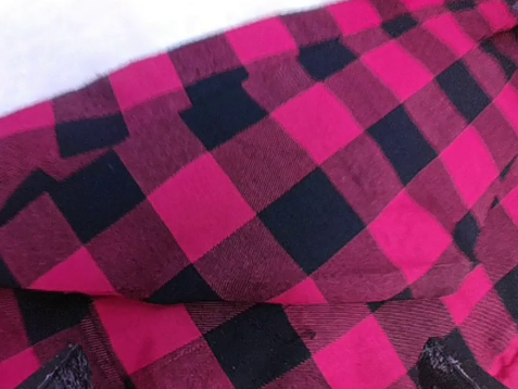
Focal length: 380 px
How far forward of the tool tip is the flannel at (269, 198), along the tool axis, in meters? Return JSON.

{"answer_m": 0.099}

